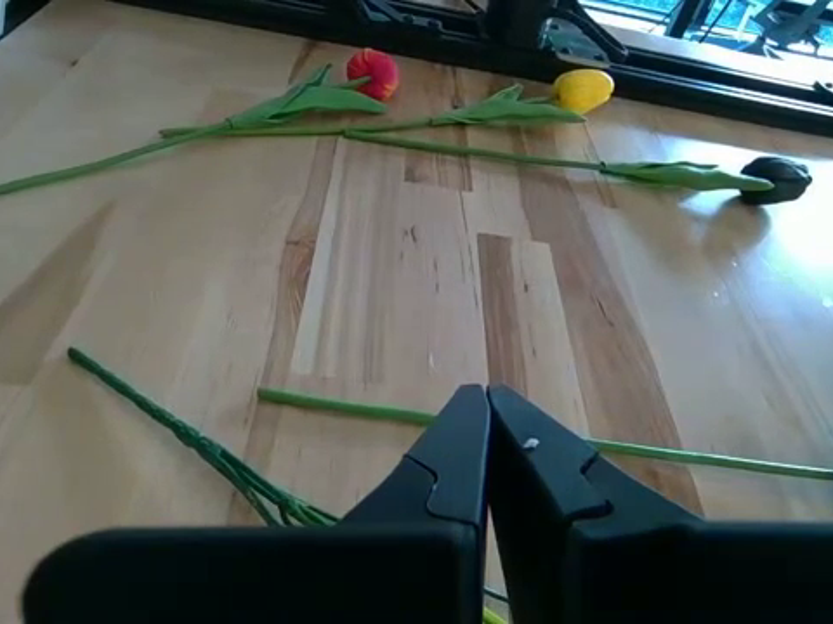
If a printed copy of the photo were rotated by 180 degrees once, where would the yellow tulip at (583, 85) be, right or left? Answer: left
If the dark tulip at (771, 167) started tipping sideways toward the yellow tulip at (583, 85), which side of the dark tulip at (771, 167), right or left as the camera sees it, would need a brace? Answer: left
